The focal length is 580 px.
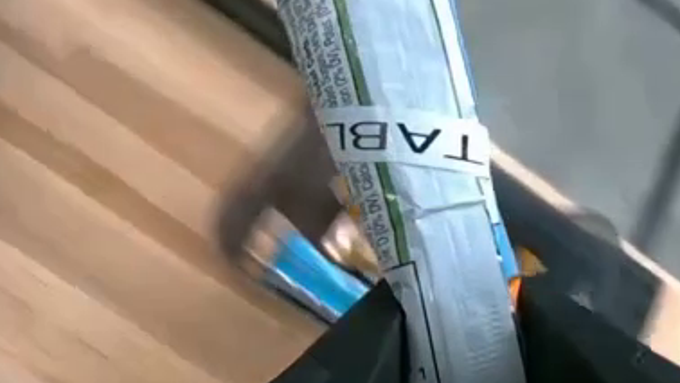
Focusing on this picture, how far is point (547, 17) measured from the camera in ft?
4.981

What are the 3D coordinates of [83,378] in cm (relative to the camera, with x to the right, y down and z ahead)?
(-13.2, 9.8, 31.5)

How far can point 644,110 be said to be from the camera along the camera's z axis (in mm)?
1496

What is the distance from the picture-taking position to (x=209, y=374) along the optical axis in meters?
0.327

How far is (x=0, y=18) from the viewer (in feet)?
1.196

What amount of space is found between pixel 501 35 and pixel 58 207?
133.4 centimetres

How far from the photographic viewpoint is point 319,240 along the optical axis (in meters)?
0.342

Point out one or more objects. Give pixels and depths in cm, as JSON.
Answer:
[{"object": "silver-green bar", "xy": [402, 144], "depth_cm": 9.1}]

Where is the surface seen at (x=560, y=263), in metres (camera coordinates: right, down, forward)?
(0.125, 0.041, 0.316)

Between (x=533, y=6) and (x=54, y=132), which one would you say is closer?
(x=54, y=132)

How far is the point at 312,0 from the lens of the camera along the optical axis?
0.095 metres

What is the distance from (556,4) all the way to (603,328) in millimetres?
1655

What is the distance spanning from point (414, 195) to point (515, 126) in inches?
54.18

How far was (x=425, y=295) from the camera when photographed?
8.8 centimetres

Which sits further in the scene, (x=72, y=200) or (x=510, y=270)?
(x=72, y=200)

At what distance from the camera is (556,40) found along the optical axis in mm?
1504

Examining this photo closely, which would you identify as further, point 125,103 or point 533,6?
point 533,6

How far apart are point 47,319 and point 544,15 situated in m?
1.490
